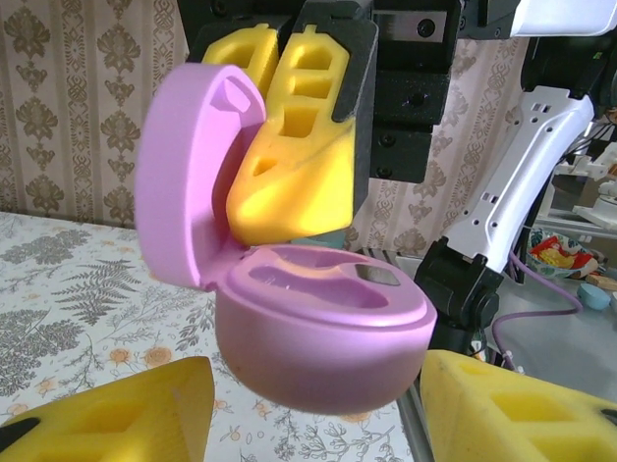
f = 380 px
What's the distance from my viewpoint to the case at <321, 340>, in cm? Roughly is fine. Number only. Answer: 7
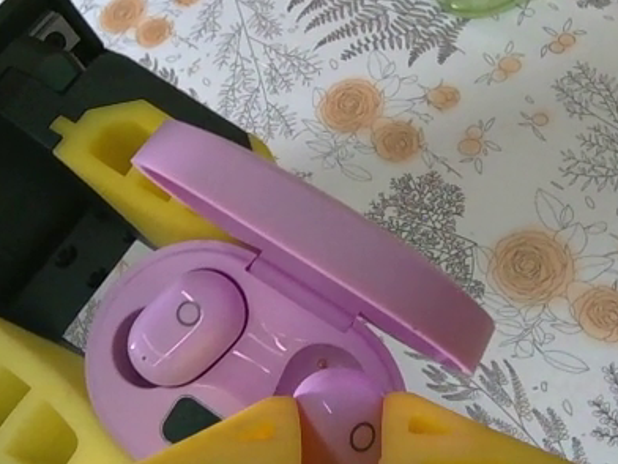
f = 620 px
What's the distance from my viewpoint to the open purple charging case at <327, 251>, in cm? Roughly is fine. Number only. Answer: 9
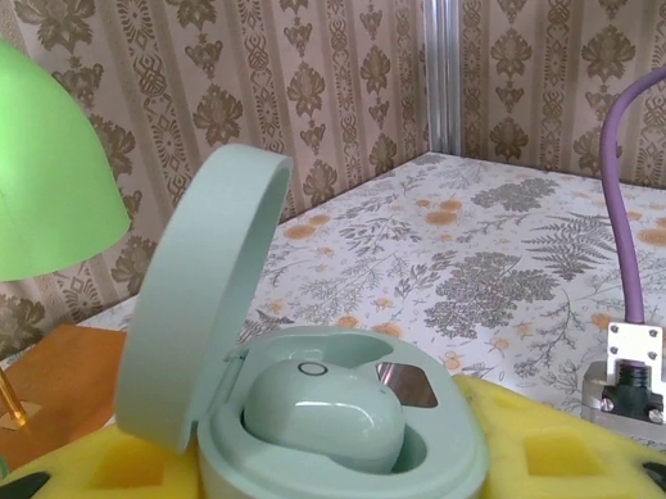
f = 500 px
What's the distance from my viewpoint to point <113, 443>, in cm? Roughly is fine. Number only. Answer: 7
